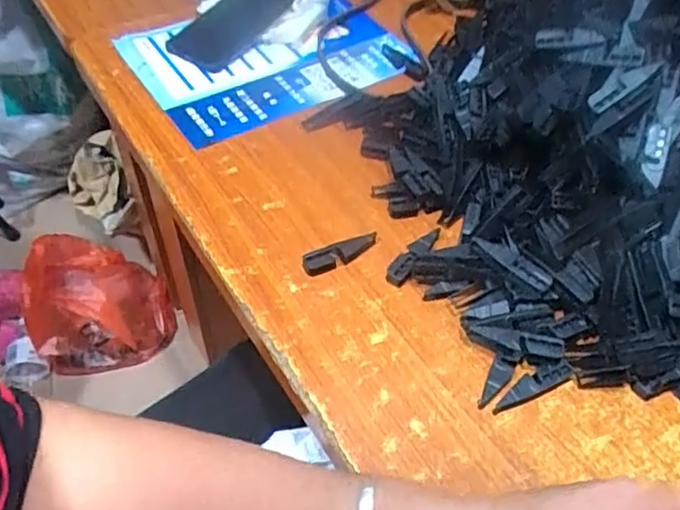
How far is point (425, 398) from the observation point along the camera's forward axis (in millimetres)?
416

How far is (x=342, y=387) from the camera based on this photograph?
0.418 metres

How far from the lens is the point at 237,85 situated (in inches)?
25.06

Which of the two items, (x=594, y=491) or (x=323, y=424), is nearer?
(x=594, y=491)

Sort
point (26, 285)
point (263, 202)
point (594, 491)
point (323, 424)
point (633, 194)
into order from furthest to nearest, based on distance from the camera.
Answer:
point (26, 285) → point (263, 202) → point (633, 194) → point (323, 424) → point (594, 491)

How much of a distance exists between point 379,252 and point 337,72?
264 mm

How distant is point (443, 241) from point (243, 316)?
181 mm

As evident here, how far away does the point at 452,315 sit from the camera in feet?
1.518

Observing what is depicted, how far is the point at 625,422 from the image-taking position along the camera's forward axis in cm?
41.5

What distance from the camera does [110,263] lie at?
3.686 ft

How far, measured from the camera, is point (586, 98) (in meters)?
0.488

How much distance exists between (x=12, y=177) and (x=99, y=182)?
0.282 meters

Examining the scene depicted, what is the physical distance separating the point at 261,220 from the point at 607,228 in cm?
27.6

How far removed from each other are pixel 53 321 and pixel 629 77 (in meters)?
0.927

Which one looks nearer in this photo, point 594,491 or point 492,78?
point 594,491

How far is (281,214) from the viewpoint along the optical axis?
1.717 feet

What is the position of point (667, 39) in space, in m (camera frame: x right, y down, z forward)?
(0.271, -0.178, 0.501)

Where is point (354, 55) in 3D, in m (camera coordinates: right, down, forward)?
(0.017, -0.230, 0.697)

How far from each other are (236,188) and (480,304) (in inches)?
9.20

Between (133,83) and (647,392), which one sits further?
(133,83)

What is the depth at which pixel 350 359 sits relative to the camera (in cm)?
43.3

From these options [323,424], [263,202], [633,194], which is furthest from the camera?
[263,202]

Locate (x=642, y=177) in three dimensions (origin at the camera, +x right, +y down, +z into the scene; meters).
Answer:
(0.237, -0.061, 0.475)
